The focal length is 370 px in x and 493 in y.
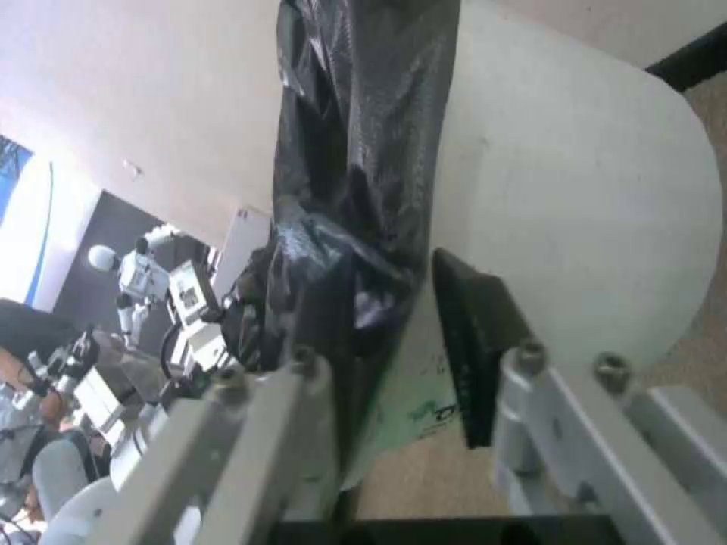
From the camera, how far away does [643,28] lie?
48.7cm

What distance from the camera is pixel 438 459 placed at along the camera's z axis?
0.696 meters

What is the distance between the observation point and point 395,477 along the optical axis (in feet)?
2.557

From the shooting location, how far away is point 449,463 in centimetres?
66.9

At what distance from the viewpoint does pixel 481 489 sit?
0.598 meters
